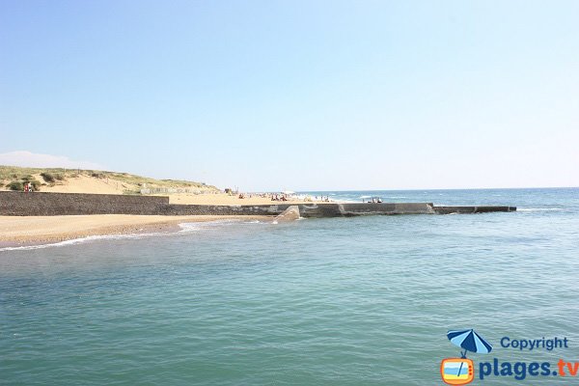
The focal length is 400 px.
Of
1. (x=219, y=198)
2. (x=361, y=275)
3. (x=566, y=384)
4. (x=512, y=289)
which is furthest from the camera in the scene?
(x=219, y=198)

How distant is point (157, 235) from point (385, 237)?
45.0 feet

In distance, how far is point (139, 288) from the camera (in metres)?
11.6

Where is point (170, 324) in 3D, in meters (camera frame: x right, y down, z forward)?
(-2.45, 2.71, 8.34)

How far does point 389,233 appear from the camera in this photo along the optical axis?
26.7 m

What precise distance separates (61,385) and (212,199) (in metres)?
45.1

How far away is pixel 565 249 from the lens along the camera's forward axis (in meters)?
18.7

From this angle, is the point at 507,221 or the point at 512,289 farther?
the point at 507,221

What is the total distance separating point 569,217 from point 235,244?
3699cm

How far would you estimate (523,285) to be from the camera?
11.4 meters

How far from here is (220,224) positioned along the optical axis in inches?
1298

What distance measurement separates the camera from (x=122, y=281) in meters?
12.5

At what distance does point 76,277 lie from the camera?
13109 millimetres

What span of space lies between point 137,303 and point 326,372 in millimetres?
5874

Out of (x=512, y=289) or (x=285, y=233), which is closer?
(x=512, y=289)

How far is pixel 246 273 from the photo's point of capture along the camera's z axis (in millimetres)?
13391

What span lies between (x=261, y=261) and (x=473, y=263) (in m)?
7.86

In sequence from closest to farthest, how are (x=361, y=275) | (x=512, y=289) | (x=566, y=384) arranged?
(x=566, y=384) < (x=512, y=289) < (x=361, y=275)

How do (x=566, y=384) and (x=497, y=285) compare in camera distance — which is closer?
(x=566, y=384)

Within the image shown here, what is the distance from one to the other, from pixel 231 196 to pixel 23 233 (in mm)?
37823

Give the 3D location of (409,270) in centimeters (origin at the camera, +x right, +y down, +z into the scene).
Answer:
(403, 260, 1357)

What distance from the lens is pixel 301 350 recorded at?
6816 mm

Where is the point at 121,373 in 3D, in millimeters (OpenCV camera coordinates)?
(-2534, 2723, 6094)
